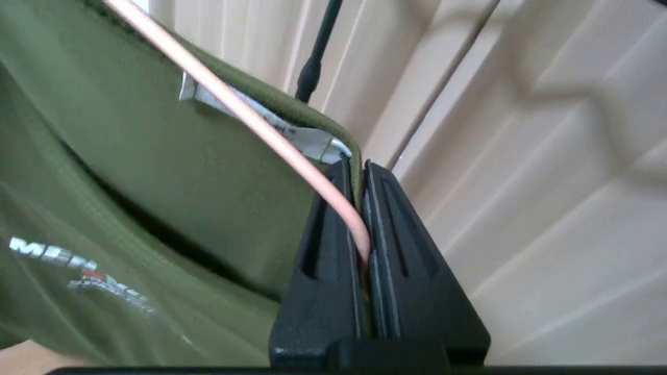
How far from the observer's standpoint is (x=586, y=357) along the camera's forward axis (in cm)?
57.5
